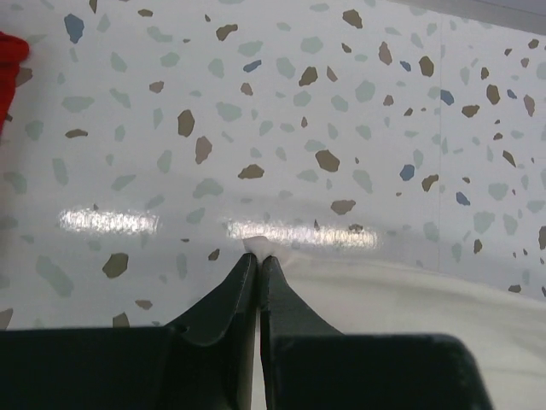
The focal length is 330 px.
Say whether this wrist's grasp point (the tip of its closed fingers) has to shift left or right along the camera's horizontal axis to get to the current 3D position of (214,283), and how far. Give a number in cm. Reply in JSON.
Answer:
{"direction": "left", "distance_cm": 3.8}

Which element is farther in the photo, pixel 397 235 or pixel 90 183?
pixel 397 235

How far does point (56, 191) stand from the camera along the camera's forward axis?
8.88 inches

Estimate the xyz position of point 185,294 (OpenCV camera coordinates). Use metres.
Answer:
(-0.066, 0.061, 0.236)

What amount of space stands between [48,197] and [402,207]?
0.869 feet

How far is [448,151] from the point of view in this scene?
29.0cm

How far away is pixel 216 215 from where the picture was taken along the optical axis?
0.245m

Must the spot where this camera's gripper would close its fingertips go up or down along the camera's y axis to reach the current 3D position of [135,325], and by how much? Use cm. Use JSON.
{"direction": "down", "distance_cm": 5.6}

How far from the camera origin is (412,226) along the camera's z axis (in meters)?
0.276

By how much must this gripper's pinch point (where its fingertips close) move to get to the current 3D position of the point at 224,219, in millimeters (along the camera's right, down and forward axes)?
(-32, -16, 98)

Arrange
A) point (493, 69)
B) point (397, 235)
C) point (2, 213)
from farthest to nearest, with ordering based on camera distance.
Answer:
1. point (493, 69)
2. point (397, 235)
3. point (2, 213)

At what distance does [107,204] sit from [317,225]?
0.154 m

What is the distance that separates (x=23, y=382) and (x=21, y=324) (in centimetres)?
24.2

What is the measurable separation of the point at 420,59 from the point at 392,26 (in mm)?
38

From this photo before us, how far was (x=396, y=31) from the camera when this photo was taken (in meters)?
0.290

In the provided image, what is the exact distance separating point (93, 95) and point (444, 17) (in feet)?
1.006

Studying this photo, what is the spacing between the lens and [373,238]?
10.55 inches

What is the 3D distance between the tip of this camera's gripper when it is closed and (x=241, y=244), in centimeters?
10.1

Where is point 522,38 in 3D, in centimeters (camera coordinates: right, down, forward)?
(23.5, -16.3, 31.7)

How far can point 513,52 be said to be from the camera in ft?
1.029

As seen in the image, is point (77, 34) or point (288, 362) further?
point (77, 34)

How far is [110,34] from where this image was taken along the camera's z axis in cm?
24.2

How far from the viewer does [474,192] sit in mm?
291

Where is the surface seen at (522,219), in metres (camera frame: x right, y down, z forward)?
(0.221, 0.010, 0.298)

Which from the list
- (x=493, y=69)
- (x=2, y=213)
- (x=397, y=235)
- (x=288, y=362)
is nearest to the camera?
(x=288, y=362)

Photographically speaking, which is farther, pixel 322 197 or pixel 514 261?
pixel 514 261

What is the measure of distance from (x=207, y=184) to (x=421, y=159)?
0.590ft
